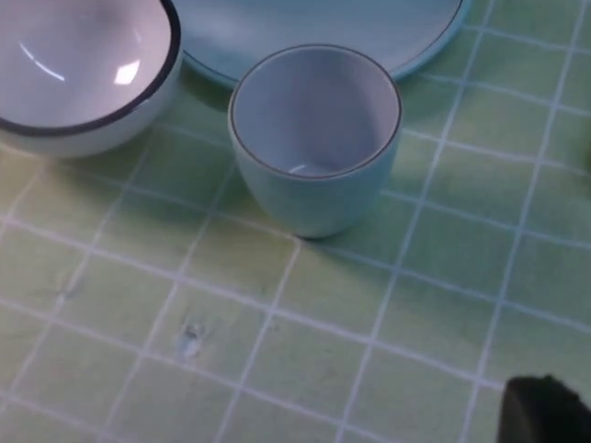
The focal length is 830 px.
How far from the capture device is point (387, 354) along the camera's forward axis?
14.85 inches

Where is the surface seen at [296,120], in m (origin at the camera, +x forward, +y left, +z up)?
(0.391, 0.000, 0.047)

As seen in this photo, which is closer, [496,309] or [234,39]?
[496,309]

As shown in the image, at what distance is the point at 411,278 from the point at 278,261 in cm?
6.4

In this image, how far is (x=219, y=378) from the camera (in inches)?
14.76

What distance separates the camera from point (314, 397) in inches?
14.51

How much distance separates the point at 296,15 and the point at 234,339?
0.197 meters

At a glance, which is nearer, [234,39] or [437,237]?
[437,237]

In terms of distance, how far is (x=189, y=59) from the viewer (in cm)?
44.7

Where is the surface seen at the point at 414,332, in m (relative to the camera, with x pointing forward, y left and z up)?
(0.382, -0.054, -0.051)

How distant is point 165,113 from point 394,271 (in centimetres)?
15.4

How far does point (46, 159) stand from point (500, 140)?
0.783 ft

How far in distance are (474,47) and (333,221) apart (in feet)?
0.509

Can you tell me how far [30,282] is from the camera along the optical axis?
40.4 cm

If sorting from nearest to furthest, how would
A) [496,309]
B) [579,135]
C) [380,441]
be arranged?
[380,441] → [496,309] → [579,135]

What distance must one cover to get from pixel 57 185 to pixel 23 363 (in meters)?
0.098

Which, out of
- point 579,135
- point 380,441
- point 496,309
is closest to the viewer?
point 380,441

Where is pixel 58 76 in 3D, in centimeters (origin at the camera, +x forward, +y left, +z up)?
(43.9, 12.6, 7.7)

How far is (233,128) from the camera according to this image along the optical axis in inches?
13.81

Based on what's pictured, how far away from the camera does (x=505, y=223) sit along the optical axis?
0.408 m

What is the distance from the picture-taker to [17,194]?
43.1 cm

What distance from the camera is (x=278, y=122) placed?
0.385m

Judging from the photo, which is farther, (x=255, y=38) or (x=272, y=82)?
(x=255, y=38)
